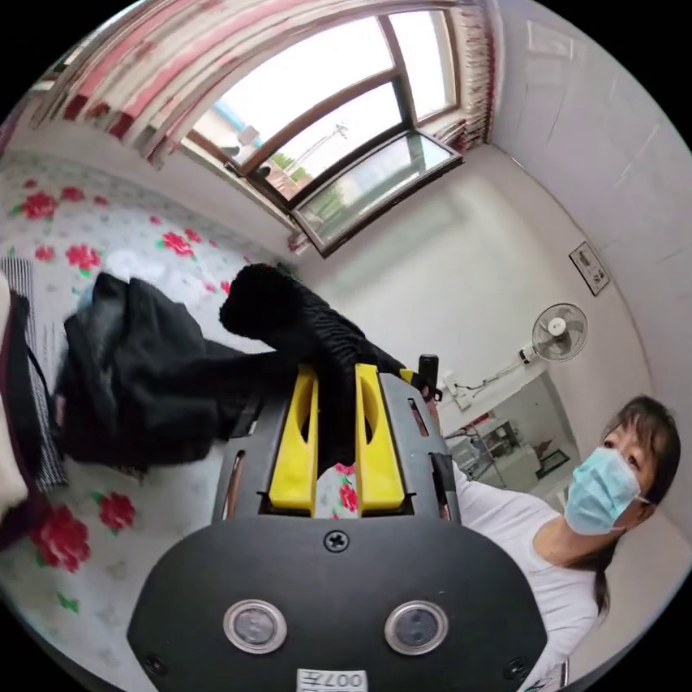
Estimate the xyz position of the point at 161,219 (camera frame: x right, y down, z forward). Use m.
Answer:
(-0.949, -0.684, 0.852)

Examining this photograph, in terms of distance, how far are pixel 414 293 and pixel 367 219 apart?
0.719 metres

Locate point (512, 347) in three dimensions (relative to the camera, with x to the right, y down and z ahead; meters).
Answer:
(1.380, -0.010, 1.608)

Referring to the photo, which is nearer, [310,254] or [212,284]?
[212,284]

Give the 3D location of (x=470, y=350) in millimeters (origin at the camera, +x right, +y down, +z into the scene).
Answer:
(1026, 20, 1733)

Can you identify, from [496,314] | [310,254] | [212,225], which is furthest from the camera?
[310,254]

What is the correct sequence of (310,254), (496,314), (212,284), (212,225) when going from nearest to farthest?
(212,284) < (212,225) < (496,314) < (310,254)

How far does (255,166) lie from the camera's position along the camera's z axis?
51.94 inches

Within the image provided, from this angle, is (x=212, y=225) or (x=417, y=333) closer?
(x=212, y=225)

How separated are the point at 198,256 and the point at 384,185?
1683mm

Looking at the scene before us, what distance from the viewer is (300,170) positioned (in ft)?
5.278

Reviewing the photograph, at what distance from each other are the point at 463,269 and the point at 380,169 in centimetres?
117.4

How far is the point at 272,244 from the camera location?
1.834m

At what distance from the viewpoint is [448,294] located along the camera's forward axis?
1.798 m

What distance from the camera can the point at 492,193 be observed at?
1.625 m

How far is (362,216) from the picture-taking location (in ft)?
5.312

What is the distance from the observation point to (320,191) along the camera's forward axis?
1.792m

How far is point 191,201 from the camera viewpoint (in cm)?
105.2

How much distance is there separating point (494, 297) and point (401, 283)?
805mm

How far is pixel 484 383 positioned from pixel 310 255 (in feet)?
6.586

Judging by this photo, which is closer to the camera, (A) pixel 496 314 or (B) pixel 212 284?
(B) pixel 212 284

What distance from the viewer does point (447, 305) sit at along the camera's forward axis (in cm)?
180.0

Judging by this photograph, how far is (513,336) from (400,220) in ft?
4.629
